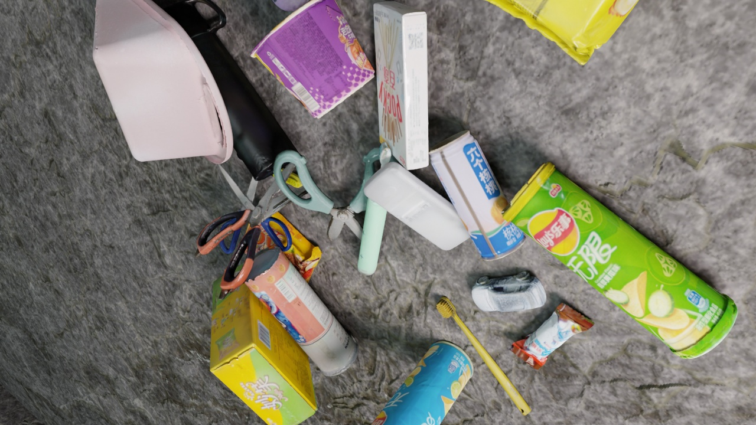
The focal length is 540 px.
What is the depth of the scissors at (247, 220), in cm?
74.9
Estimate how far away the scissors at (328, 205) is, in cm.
67.8
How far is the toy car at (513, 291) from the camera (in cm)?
63.4
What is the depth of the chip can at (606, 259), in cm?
51.6
